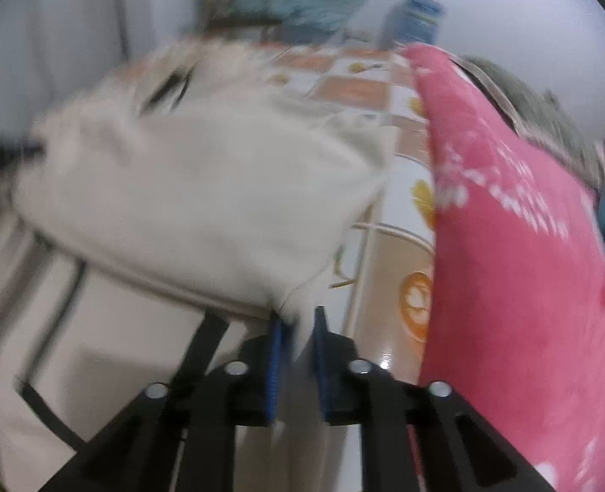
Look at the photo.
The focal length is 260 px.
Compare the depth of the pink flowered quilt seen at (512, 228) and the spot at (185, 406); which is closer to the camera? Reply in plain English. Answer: The spot at (185, 406) sits closer.
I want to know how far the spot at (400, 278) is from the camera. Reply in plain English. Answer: Roughly 0.151m.
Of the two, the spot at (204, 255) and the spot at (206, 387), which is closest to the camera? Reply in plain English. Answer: The spot at (206, 387) sits closer.
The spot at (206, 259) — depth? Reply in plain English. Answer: The spot at (206, 259) sits about 0.135m away.
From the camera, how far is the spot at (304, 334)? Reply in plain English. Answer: I'd say 0.112m.
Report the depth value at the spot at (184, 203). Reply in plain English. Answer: Its depth is about 0.155m.
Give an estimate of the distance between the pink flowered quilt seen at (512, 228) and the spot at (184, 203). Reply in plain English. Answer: It's about 0.241m.
